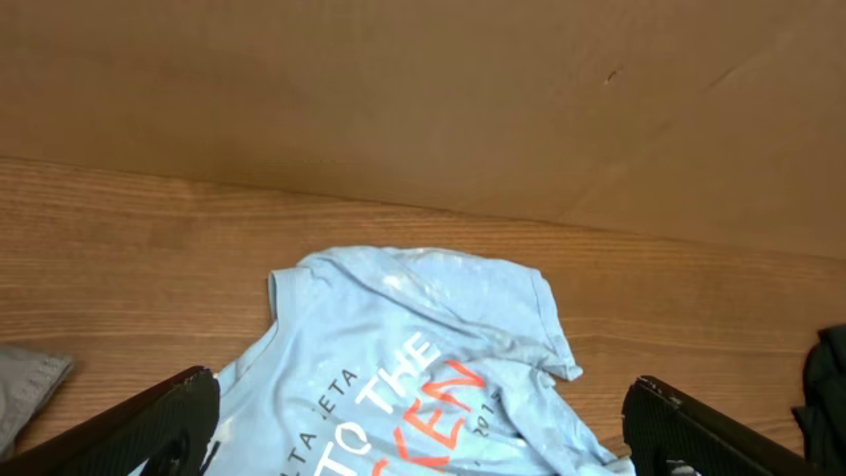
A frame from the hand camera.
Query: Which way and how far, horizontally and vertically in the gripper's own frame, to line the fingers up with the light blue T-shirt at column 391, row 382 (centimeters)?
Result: The gripper should go 3.2cm left and 22.9cm down.
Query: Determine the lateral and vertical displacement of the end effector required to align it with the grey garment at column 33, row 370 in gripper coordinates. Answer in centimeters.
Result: It's 25.7cm left and 12.8cm down.
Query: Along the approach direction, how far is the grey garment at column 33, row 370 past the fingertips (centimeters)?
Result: Still 14.1cm.
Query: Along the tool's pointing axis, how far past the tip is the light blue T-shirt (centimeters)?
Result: About 23.5cm, forward only.
